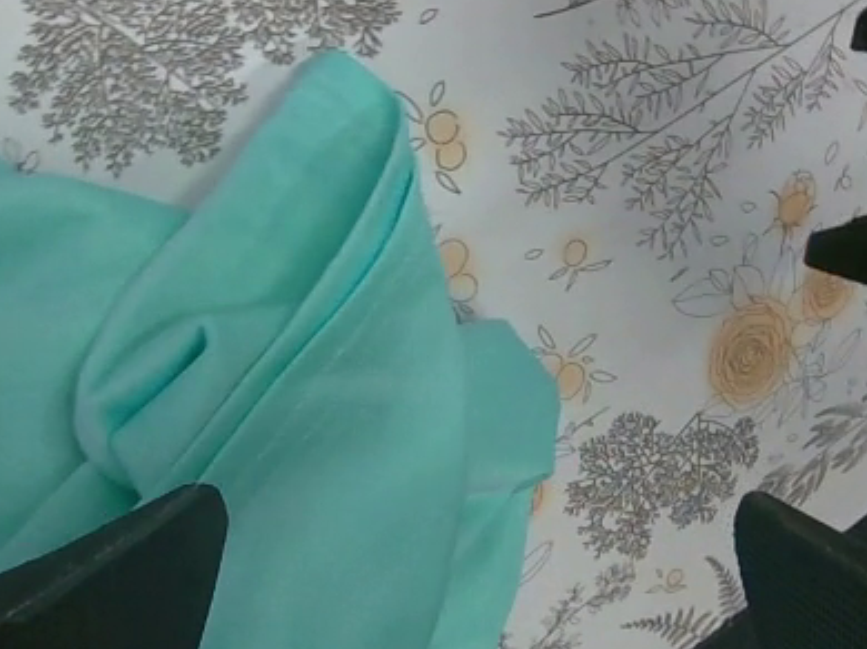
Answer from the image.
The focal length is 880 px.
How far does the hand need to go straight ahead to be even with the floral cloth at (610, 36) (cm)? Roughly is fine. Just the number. 16
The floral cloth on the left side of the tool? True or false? false
